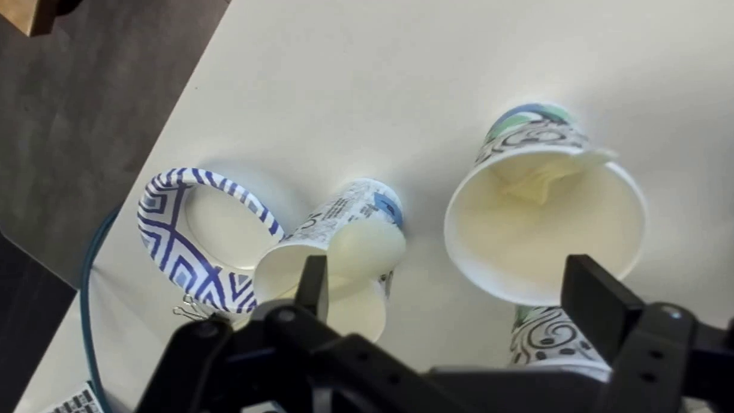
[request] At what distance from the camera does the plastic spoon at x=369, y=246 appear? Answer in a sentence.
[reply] The camera's distance to the plastic spoon at x=369, y=246 comes out to 9.3 in.
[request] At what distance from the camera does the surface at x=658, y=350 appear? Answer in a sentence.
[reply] The camera's distance to the surface at x=658, y=350 comes out to 3.6 in.
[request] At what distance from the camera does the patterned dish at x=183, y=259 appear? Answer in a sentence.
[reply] The camera's distance to the patterned dish at x=183, y=259 comes out to 17.3 in.
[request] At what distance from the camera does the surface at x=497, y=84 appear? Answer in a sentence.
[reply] The camera's distance to the surface at x=497, y=84 comes out to 11.4 in.
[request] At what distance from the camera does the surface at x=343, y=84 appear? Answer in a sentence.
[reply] The camera's distance to the surface at x=343, y=84 comes out to 12.6 in.
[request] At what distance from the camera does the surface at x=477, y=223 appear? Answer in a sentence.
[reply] The camera's distance to the surface at x=477, y=223 comes out to 9.2 in.
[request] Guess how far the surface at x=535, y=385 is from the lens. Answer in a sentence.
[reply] The camera's distance to the surface at x=535, y=385 comes out to 3.6 in.
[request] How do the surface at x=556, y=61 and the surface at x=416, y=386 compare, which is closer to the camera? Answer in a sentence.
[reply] Comparing the surface at x=556, y=61 with the surface at x=416, y=386, the nearer to the camera is the surface at x=416, y=386.
